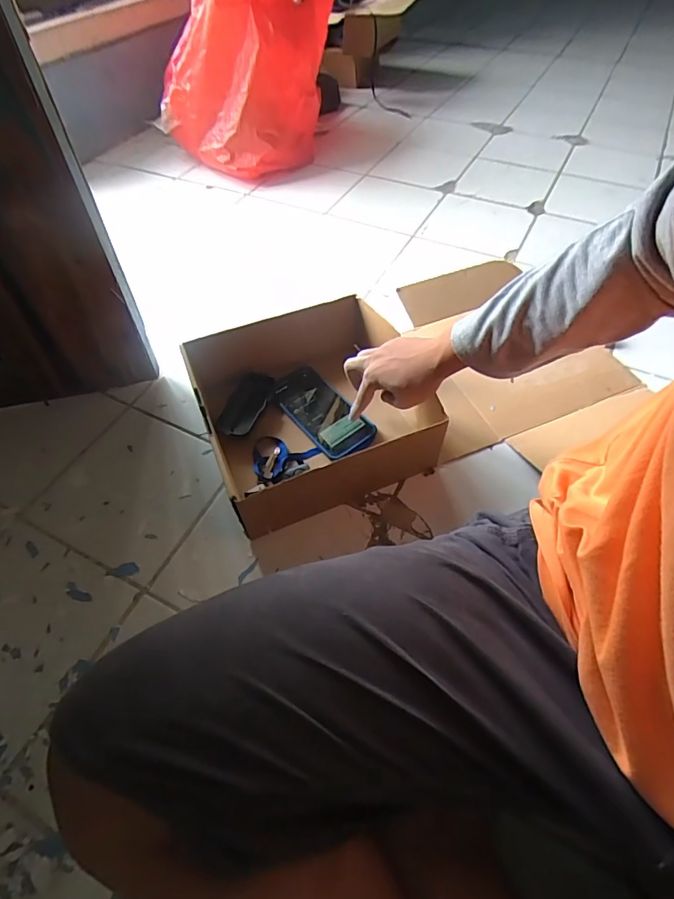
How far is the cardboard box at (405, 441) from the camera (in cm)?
60.8
